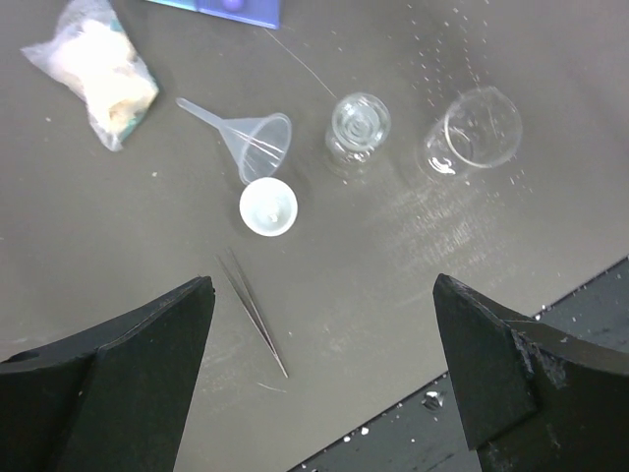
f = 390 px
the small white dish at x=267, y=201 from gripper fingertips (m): 0.18
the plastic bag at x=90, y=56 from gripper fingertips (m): 0.29
